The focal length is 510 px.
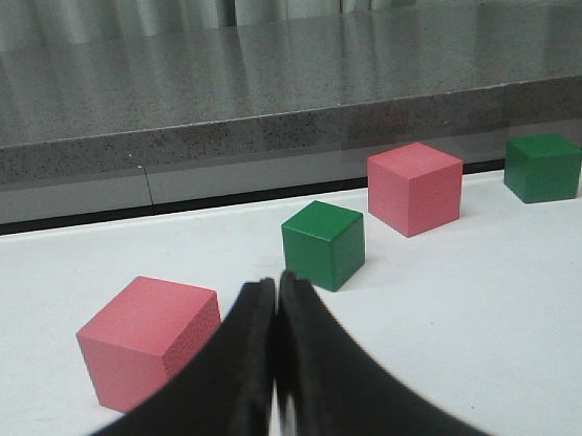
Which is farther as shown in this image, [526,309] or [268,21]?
[268,21]

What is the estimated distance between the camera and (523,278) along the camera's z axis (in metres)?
0.407

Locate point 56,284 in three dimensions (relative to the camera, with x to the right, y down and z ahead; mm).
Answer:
(-207, 59, 453)

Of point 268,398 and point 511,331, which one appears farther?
point 511,331

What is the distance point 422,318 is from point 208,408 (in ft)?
1.078

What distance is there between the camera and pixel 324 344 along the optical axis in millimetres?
89

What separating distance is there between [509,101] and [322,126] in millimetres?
191

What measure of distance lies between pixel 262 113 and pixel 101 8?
723 mm

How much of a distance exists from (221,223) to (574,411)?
0.334 m

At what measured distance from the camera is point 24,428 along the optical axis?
0.322 metres

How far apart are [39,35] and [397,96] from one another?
0.870 meters

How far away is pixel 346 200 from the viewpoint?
0.542 m

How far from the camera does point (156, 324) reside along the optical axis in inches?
11.90

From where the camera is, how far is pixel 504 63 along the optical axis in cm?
58.8

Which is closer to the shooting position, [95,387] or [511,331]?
[95,387]

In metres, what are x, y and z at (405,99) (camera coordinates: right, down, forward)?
(0.114, -0.119, 0.513)

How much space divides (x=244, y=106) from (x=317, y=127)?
82 millimetres

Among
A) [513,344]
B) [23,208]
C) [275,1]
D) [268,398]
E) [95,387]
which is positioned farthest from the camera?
[275,1]

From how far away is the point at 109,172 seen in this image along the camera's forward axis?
1.722 feet

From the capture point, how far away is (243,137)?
516 mm

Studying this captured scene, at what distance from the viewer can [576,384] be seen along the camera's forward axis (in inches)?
12.50

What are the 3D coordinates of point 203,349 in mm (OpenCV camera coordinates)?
(-15, 22, 88)

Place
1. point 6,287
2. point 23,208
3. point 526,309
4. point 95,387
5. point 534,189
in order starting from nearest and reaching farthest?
point 95,387
point 526,309
point 6,287
point 534,189
point 23,208
